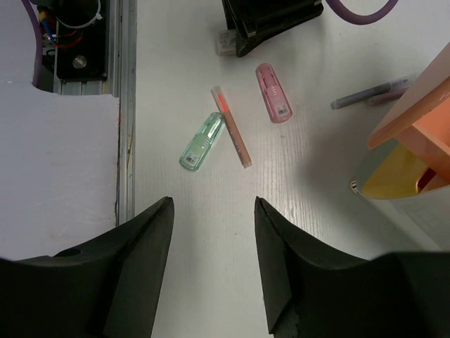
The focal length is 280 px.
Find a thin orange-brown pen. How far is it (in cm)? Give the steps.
Location: (232, 127)
Edge pixels: (214, 86), (248, 166)
Size in the image = √((248 − 214)² + (166 − 86)²) = 87 px
Real size ≈ 12.0 cm
Distance = focal length × real size / size in the image = 280 × 12.0 / 87 = 38.6 cm
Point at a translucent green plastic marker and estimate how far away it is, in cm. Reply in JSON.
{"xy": [201, 141], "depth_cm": 36.9}
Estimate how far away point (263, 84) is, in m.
0.378
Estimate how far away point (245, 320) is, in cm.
34.7
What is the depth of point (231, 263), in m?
0.357
